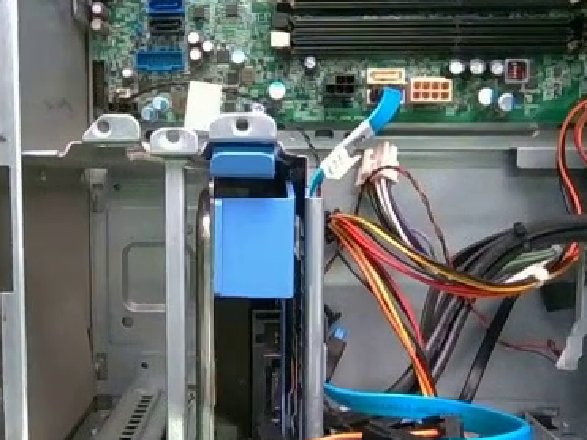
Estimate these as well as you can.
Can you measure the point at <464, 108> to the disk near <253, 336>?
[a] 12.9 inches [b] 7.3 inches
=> b
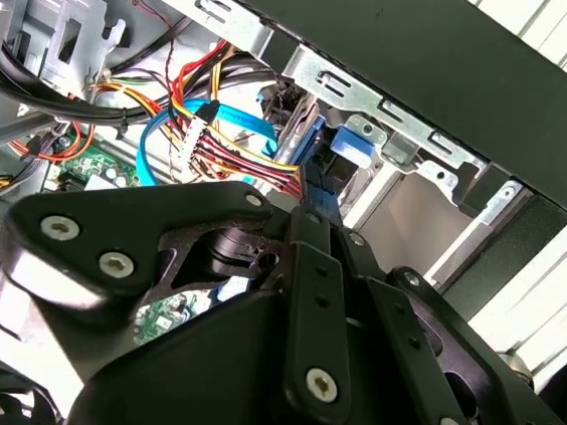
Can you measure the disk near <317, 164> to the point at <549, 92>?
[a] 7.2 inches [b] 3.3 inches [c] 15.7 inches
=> b
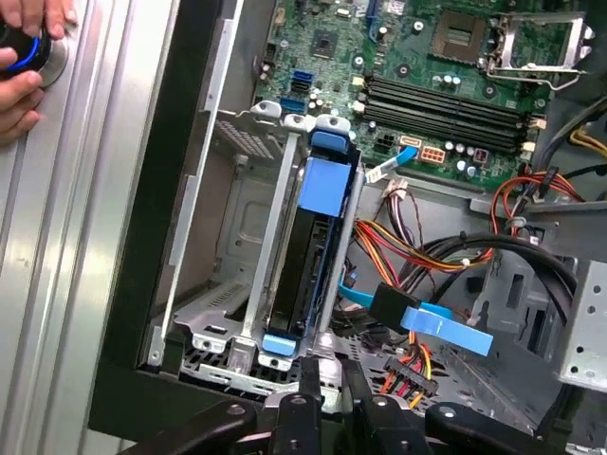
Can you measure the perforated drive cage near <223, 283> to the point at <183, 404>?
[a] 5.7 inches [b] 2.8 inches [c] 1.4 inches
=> a
